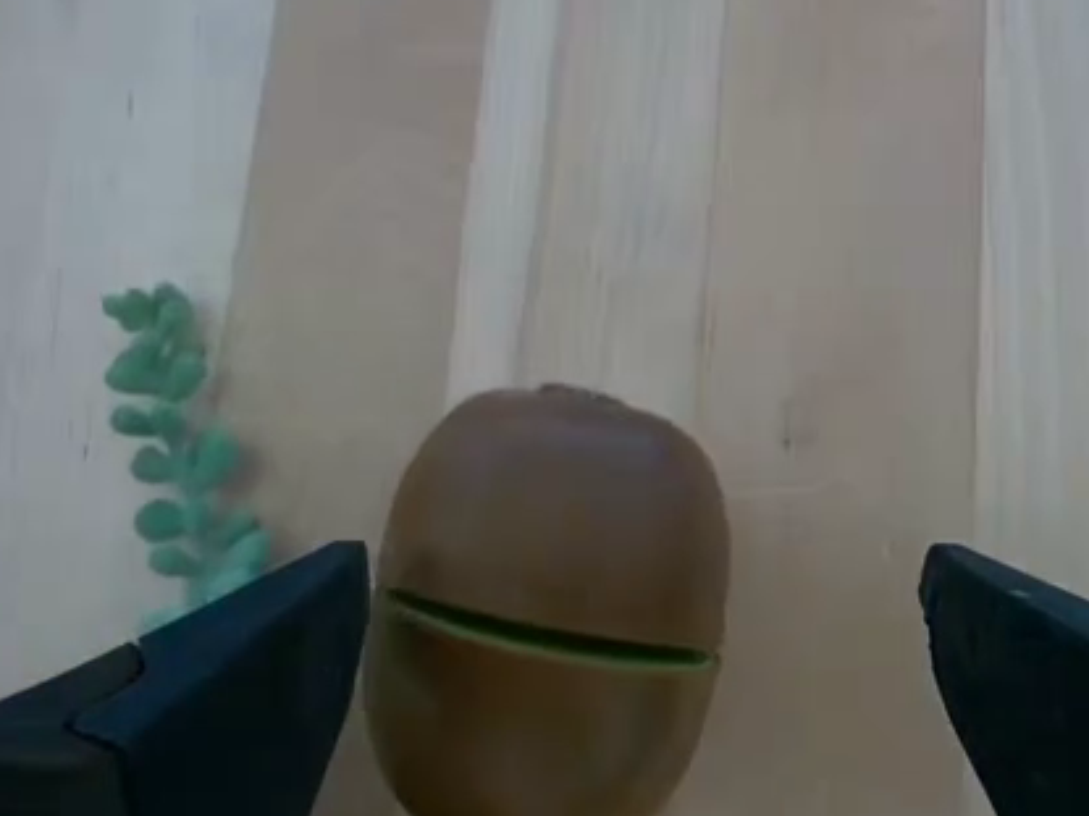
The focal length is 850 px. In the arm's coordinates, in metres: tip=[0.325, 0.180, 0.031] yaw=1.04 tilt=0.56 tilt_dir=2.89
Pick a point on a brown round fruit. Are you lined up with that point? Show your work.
Brown round fruit: pixel (544, 620)
Where the gripper would land: (650, 580)
Error right in the picture: about -0.013 m
Error up in the picture: about -0.005 m
Picture right, in the arm's axes = (cos(yaw), sin(yaw)) = (cos(1.04), sin(1.04)) = (0.506, 0.862)
Picture up, in the arm's axes = (-sin(yaw), cos(yaw)) = (-0.862, 0.506)
Move = error right * picture right + error up * picture up = -0.013 * (0.506, 0.862) + (-0.005) * (-0.862, 0.506) = (-0.002, -0.014) m
Target = tip + move = (0.325, 0.180) + (-0.002, -0.014) = (0.323, 0.166) m
Length of the move = sqrt((-0.002)^2 + (-0.014)^2) = 0.014 m
Lined up (within 0.02 m)? 0.014 < 0.02, so yes
